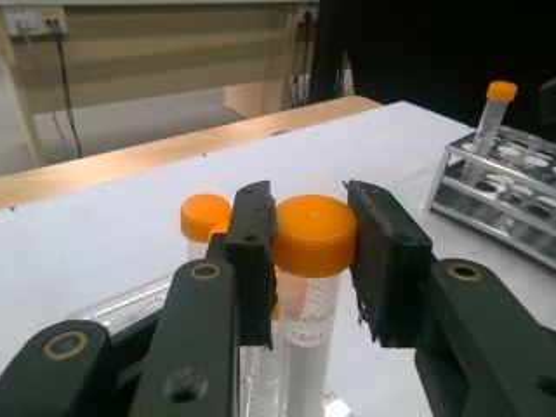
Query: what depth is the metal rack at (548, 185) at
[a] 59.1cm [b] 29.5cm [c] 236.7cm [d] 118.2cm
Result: b
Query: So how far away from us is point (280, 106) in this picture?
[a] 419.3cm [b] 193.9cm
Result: b
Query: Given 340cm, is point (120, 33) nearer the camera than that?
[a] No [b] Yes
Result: b
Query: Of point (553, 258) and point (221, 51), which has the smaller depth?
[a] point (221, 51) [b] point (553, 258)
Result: b
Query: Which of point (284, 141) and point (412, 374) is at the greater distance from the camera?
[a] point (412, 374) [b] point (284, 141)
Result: b
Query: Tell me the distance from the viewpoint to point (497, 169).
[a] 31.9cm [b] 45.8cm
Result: a
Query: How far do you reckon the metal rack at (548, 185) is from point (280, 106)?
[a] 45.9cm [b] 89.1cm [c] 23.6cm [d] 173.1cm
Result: d
